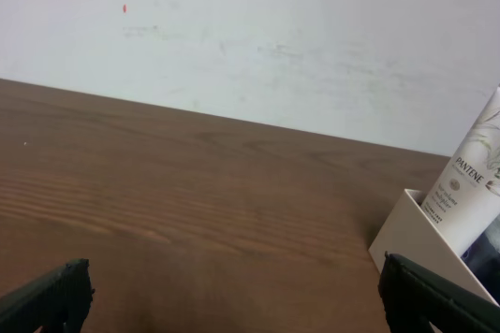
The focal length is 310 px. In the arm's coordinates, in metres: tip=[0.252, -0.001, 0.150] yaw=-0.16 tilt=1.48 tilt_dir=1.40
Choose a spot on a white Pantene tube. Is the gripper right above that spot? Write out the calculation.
White Pantene tube: at (480, 182)
Where the gripper would land: below the image
Error right in the image ≈ 0.205 m
Error up in the image ≈ 0.132 m
Image right, in the arm's axes = (cos(yaw), sin(yaw)) = (cos(-0.16), sin(-0.16)) = (0.987, -0.159)
Image up, in the arm's axes = (-sin(yaw), cos(yaw)) = (0.159, 0.987)
Move = error right × image right + error up × image up = 0.205 × (0.987, -0.159) + 0.132 × (0.159, 0.987) = (0.223, 0.098) m
New position = tip + move = (0.252, -0.001) + (0.223, 0.098) = (0.475, 0.097) m
Length of the move = √(0.223² + 0.098²) = 0.244 m
Lined up (within 0.02 m)? 0.244 ≥ 0.02, so no
